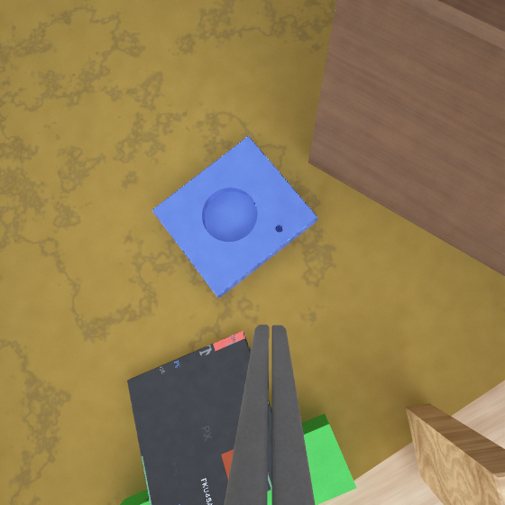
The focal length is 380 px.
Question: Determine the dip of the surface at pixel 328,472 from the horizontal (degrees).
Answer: 0

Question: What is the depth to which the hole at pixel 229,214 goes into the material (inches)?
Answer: 0.3

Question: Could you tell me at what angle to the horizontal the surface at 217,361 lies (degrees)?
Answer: 19

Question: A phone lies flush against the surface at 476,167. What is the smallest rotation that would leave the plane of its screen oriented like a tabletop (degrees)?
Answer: 90

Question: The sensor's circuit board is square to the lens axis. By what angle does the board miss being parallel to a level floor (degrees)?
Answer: 10

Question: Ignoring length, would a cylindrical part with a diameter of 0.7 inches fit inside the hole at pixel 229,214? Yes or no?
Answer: yes

